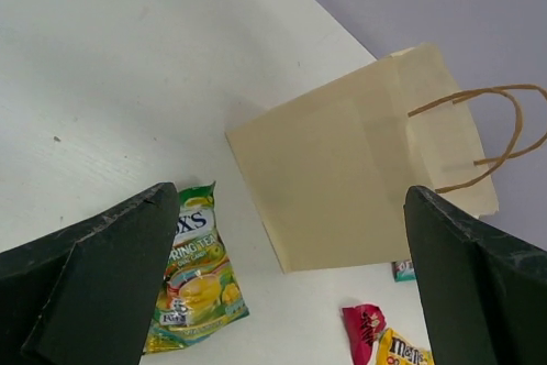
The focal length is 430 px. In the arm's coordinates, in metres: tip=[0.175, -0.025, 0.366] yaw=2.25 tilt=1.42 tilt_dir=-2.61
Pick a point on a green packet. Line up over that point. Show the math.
Green packet: at (199, 300)
Spot straight below the gripper: (16, 292)
Offset right in the picture ≈ 0.158 m
Offset up in the picture ≈ 0.006 m
Picture right, in the arm's axes = (cos(yaw), sin(yaw)) = (cos(2.25), sin(2.25)) = (-0.628, 0.778)
Picture up, in the arm's axes = (-sin(yaw), cos(yaw)) = (-0.778, -0.628)
Move = offset right × picture right + offset up × picture up = 0.158 × (-0.628, 0.778) + 0.006 × (-0.778, -0.628) = (-0.104, 0.119) m
New position = tip + move = (0.175, -0.025) + (-0.104, 0.119) = (0.071, 0.094) m
Length of the move = √((-0.104)² + 0.119²) = 0.158 m
Lined up already (within 0.02 m)? 0.158 ≥ 0.02, so no
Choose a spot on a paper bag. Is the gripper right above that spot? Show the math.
Paper bag: at (331, 162)
Spot straight below the gripper: (16, 292)
Offset right in the picture ≈ 0.224 m
Offset up in the picture ≈ 0.145 m
Picture right, in the arm's axes = (cos(yaw), sin(yaw)) = (cos(2.25), sin(2.25)) = (-0.628, 0.778)
Picture up, in the arm's axes = (-sin(yaw), cos(yaw)) = (-0.778, -0.628)
Move = offset right × picture right + offset up × picture up = 0.224 × (-0.628, 0.778) + 0.145 × (-0.778, -0.628) = (-0.253, 0.083) m
New position = tip + move = (0.175, -0.025) + (-0.253, 0.083) = (-0.078, 0.058) m
Length of the move = √((-0.253)² + 0.083²) = 0.266 m
Lined up (within 0.02 m)? 0.266 ≥ 0.02, so no
